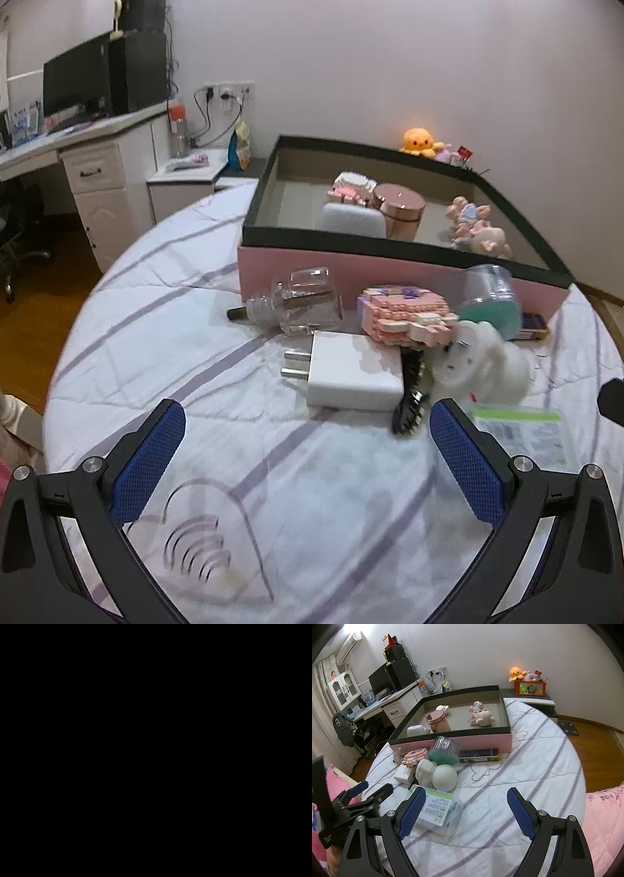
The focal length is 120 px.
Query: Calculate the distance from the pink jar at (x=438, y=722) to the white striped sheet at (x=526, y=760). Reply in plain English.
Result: 7.9 inches
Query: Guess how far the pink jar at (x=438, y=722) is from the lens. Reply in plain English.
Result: The pink jar at (x=438, y=722) sits about 10.3 inches away.
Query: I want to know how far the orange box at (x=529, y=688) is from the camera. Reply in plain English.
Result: About 35.7 inches.
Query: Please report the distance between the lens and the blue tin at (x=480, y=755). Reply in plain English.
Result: The blue tin at (x=480, y=755) sits about 8.4 inches away.
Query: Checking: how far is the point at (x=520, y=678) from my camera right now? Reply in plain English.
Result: I'd say 33.9 inches.
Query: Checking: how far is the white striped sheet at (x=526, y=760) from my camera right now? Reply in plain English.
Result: It's 7.6 inches away.
